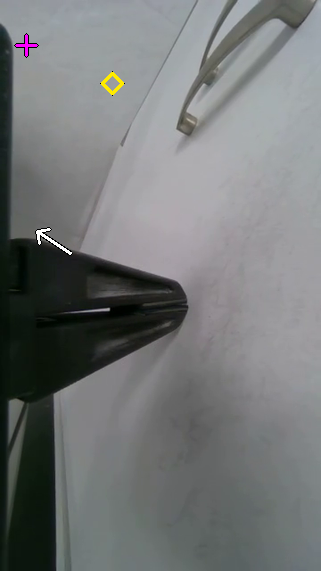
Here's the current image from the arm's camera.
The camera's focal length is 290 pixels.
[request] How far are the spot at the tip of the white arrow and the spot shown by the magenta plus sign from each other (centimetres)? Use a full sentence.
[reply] The spot shown by the magenta plus sign lies at a distance from the spot at the tip of the white arrow of about 55.6 centimeters.
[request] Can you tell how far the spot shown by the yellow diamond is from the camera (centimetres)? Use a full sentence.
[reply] From where the picture was taken, the spot shown by the yellow diamond is about 93.4 centimeters away.
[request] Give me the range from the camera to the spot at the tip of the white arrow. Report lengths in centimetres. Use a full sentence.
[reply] From the lens, the spot at the tip of the white arrow is about 87.3 centimeters away.
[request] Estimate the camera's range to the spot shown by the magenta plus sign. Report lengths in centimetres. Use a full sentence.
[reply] The spot shown by the magenta plus sign appears at a camera distance of 85.9 centimeters.
